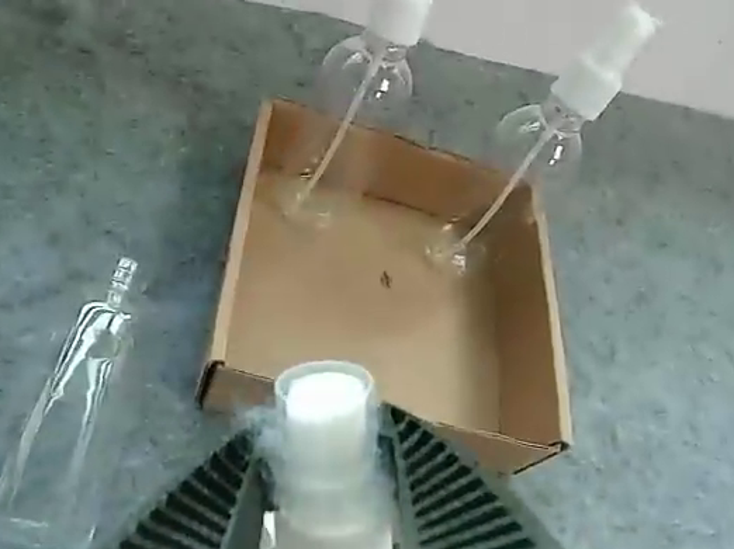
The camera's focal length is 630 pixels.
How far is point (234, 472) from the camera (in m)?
0.11
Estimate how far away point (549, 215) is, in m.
0.36
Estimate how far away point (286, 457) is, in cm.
11.7
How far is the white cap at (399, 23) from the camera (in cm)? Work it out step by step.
Actual span ~ 2.3 cm
Endpoints: (367, 23), (425, 23)
Span in pixels = 425 - 367 = 58 px
Depth = focal length * actual span / span in pixels = 630 * 2.3 / 58 = 25.0 cm
